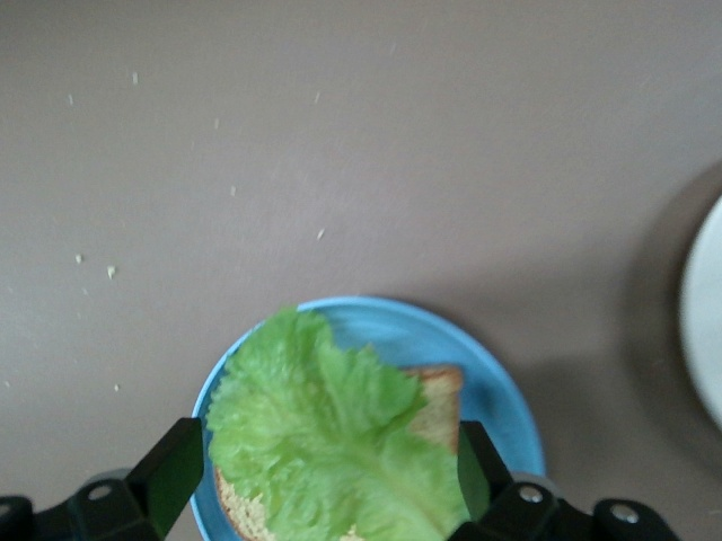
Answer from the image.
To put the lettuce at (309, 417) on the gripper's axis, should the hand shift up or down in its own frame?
down

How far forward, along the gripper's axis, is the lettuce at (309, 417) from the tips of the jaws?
about 0.056 m

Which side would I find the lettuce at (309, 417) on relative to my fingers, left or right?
left

